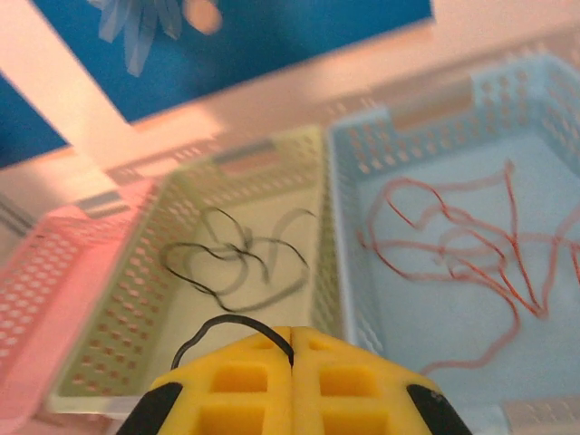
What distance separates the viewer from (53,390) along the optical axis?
269 mm

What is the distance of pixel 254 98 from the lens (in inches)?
17.70

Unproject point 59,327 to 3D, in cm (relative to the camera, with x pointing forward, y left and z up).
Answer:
(45.3, 29.4, -14.1)

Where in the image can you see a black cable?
[227,319]

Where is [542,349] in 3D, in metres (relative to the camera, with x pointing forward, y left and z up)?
(0.232, -0.167, -0.087)

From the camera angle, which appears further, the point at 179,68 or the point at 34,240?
the point at 34,240

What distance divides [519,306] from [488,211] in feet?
0.31

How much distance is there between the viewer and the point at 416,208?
0.35 m

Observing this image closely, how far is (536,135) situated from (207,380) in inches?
15.63

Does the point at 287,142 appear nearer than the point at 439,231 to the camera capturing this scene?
No

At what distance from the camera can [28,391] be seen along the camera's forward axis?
1.290ft

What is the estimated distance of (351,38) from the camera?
1.244 ft

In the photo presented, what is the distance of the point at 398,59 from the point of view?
38.6 centimetres

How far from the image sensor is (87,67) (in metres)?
0.46

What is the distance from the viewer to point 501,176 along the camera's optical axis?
33.9 cm

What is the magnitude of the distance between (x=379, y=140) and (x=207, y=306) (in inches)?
9.99

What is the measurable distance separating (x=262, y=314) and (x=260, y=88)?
0.885ft

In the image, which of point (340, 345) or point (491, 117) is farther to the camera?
point (491, 117)
